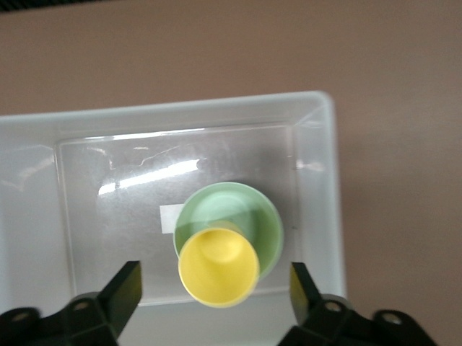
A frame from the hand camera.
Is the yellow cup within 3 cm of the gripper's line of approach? No
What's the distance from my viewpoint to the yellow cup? Approx. 33.3 cm
